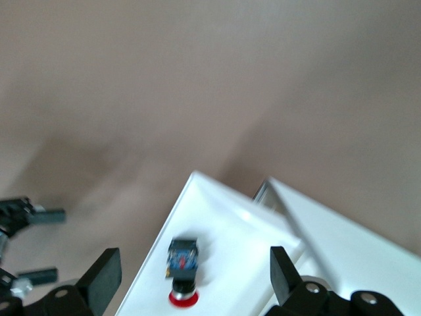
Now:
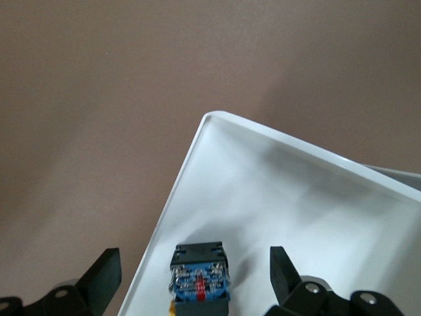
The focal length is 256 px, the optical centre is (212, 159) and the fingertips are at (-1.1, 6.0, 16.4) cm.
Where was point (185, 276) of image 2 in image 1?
[175, 255]
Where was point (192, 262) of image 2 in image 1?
[179, 248]
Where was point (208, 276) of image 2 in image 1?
[187, 256]
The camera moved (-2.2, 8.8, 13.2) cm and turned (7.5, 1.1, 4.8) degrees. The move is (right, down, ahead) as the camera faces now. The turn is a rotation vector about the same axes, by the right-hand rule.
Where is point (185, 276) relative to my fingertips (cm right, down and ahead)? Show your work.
In image 1: (175, 255)
Lens distortion: small
Corrected for the turn = (175, 255) rotated by (-7.5, -1.1, -4.8) degrees = (178, 299)
Disparity in y = 299 − 276 = 23 px
Pixels from centre = 299 − 159 = 140 px
Depth = (focal length × move down − pixels from centre × move ahead) ÷ disparity = (256 × 8.8 − 140 × 13.2) ÷ 23 = (2252.8 − 1848) ÷ 23 = 404.8 ÷ 23 = 17.6 cm
Right of the camera ≈ -1.8 cm
Down from the camera ≈ 8.2 cm
Offset = (right, down, depth) − fingertips = (-1.8, 8.2, 17.6) − (-1.1, 6.0, 16.4) = (-0.7, 2.2, 1.2) cm
Between the fingers? no
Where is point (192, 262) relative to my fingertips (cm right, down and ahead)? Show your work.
In image 1: (179, 248)
Lens distortion: small
Corrected for the turn = (179, 248) rotated by (-7.5, -1.1, -4.8) degrees = (181, 291)
Disparity in y = 291 − 262 = 29 px
Pixels from centre = 291 − 159 = 132 px
Depth = (focal length × move down − pixels from centre × move ahead) ÷ disparity = (256 × 8.8 − 132 × 13.2) ÷ 29 = (2252.8 − 1742.4) ÷ 29 = 510.4 ÷ 29 = 17.6 cm
Right of the camera = (x − centre x) × depth ÷ focal length = (192 − 212) × 17.6 ÷ 256 = -1.4 cm
Down from the camera = (y − centre y) × depth ÷ focal length = (262 − 159) × 17.6 ÷ 256 = 7.1 cm
Offset = (right, down, depth) − fingertips = (-1.4, 7.1, 17.6) − (-1.1, 6.0, 16.4) = (-0.3, 1.1, 1.2) cm
Between the fingers? maybe
